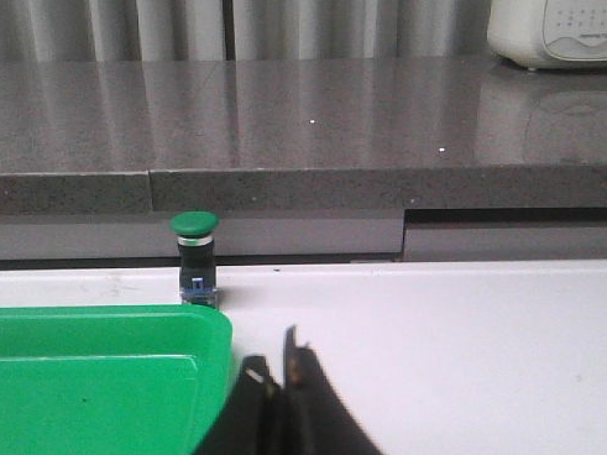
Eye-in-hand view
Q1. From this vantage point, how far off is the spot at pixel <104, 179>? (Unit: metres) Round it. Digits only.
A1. 0.52

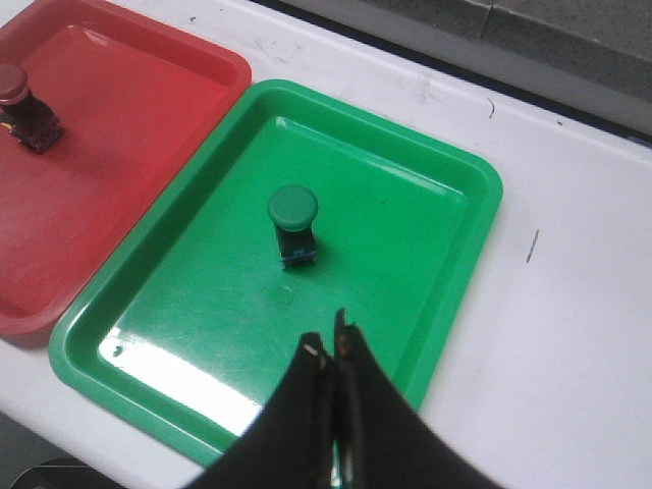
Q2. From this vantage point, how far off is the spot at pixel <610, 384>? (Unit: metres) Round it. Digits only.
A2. 0.39

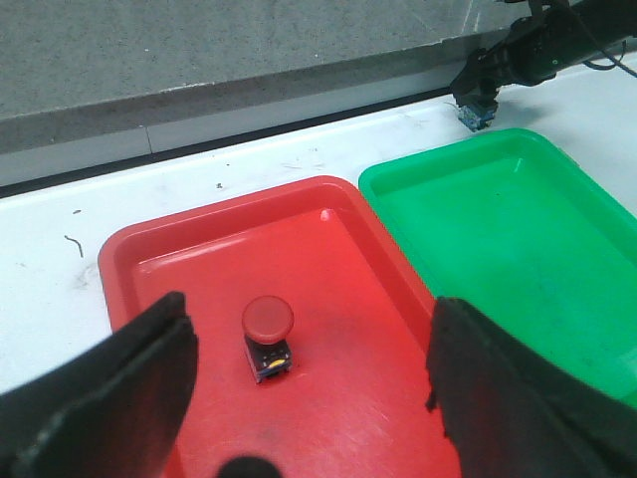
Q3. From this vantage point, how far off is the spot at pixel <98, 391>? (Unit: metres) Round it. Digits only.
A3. 0.07

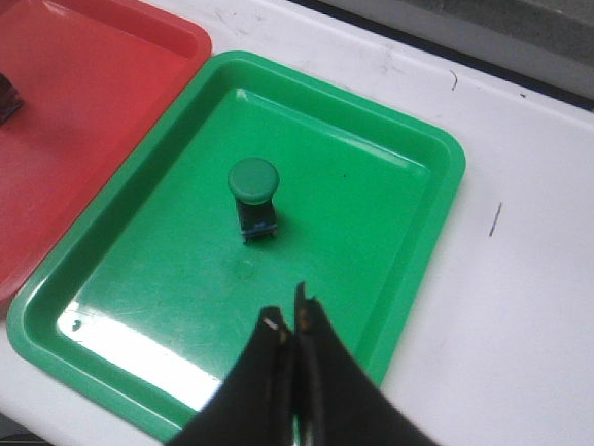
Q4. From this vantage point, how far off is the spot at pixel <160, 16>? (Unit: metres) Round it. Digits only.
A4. 0.51

